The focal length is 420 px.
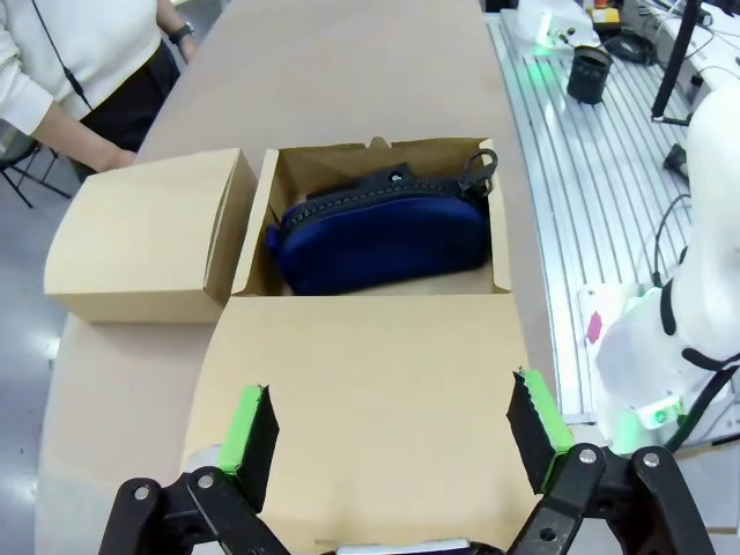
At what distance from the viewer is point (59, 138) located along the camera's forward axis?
59.6 centimetres

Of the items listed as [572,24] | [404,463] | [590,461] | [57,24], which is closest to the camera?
[590,461]

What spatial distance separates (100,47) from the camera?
1.976 feet

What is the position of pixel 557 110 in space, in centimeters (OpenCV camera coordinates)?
(36.9, -34.1, 72.0)

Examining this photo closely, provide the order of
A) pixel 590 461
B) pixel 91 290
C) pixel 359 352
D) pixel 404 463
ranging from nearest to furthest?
pixel 590 461, pixel 404 463, pixel 359 352, pixel 91 290

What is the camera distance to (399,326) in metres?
0.32

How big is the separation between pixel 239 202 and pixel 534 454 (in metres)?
0.41

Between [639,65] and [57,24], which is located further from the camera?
[639,65]

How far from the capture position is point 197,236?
391 mm

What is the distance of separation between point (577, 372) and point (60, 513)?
686 mm

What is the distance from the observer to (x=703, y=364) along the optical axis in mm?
309

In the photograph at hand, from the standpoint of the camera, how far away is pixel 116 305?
407mm

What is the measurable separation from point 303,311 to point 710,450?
111.5cm

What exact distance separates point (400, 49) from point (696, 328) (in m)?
0.61

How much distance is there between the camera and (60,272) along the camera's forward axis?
15.58 inches

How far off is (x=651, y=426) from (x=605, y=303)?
18.5 cm

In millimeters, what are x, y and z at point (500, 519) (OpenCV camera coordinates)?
(74, 135, 206)

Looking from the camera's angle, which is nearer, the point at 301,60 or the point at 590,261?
the point at 590,261

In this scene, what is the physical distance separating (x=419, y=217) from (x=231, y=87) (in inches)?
19.48

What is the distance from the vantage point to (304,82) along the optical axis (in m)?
0.63

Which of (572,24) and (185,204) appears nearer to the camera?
(185,204)

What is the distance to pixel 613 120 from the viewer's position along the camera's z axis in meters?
0.69

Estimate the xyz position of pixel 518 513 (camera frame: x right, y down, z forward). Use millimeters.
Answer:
(85, 133, 206)
